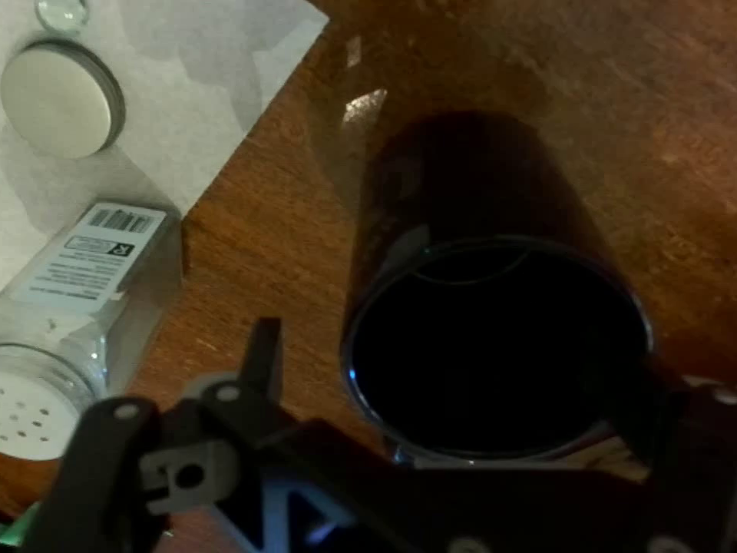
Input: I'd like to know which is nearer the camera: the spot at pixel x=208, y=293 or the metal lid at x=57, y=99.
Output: metal lid at x=57, y=99
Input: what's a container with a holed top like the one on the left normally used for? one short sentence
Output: It's normally used for shaking out salt, spices or similar seasonings.
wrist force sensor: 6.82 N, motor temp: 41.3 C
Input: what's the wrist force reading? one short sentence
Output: The wrist force sensor reads 6.82 N.
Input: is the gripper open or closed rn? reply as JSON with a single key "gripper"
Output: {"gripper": "open"}
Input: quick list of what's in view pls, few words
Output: dark cup, shaker, metal lid, clear glass bead, white paper, wooden table, gripper
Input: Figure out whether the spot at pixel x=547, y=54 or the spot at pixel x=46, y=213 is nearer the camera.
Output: spot at pixel x=547, y=54
